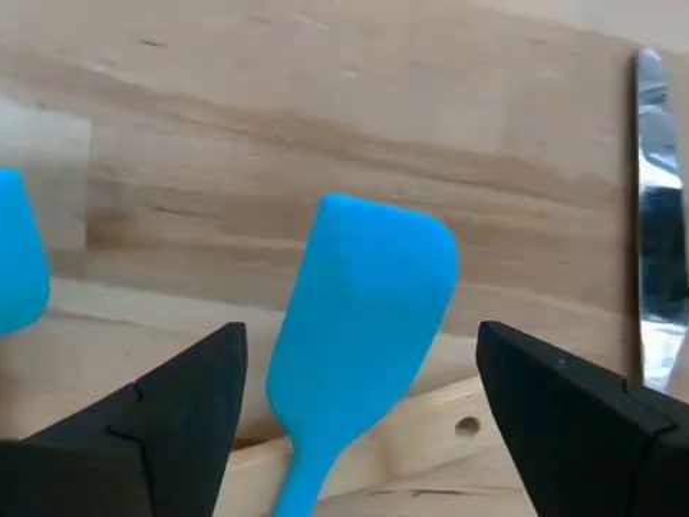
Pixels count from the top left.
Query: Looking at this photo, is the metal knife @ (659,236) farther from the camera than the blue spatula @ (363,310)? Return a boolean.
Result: True
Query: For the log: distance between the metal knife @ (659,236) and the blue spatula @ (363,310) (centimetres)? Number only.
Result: 9.6
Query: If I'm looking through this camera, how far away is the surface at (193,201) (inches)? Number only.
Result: 4.9
